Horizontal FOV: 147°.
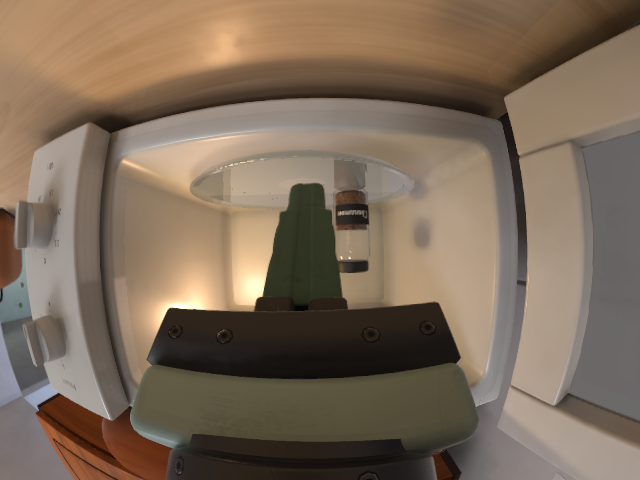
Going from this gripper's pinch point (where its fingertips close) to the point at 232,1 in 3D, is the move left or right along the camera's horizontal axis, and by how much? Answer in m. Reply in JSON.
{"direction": "left", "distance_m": 0.034}

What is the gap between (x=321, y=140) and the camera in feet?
0.570

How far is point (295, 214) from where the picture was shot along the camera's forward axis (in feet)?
0.410

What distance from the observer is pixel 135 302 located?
18.0 cm

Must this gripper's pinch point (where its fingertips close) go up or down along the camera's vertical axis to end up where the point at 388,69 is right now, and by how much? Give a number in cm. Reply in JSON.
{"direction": "up", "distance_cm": 8.6}

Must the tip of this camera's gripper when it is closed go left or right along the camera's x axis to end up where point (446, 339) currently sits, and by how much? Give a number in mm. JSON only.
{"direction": "right", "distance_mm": 40}

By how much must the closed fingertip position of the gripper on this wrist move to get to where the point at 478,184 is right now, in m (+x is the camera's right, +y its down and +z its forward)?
(0.143, -0.017, 0.013)

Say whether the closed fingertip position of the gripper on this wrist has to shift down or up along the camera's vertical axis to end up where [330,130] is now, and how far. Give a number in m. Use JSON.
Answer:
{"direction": "up", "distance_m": 0.045}

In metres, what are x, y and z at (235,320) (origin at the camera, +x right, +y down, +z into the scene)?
(-0.023, 0.021, 0.061)

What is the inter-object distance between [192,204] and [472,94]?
34.5cm

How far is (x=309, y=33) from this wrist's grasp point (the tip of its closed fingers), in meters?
0.104

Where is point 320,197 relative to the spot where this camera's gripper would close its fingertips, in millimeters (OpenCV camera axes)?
(8, 6, -23)

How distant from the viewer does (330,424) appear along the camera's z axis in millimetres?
39

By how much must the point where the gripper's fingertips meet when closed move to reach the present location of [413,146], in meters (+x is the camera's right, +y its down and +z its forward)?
(0.083, -0.045, 0.016)

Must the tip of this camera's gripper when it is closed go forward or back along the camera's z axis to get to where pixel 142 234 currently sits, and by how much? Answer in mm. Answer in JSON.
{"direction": "forward", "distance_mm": 33}

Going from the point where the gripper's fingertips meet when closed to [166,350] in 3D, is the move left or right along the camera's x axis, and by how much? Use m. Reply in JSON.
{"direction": "left", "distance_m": 0.032}

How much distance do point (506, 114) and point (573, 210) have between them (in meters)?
0.274

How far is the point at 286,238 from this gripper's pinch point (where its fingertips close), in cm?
6.5

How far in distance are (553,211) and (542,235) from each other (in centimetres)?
1.7

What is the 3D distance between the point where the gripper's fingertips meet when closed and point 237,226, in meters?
0.319
